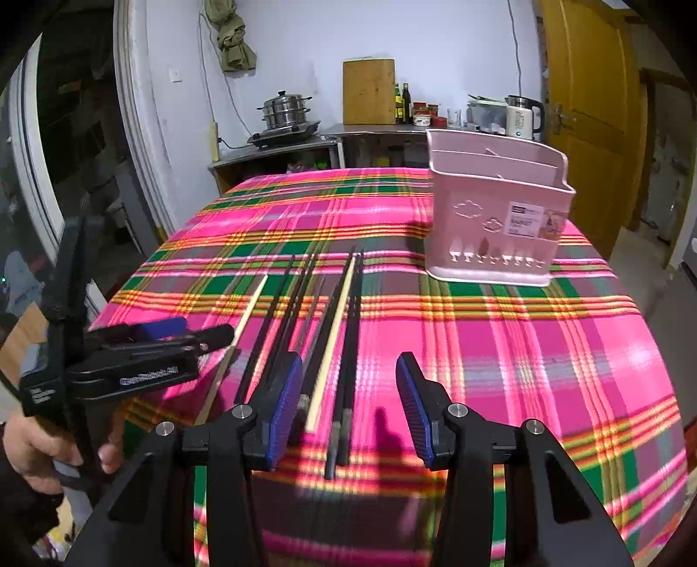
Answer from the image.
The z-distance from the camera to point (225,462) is 2 inches.
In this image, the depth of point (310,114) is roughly 57 inches.
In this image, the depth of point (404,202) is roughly 16 inches.
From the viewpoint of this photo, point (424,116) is 49 inches away.
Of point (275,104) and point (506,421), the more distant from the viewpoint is point (275,104).
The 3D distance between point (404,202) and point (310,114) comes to 58 inches.
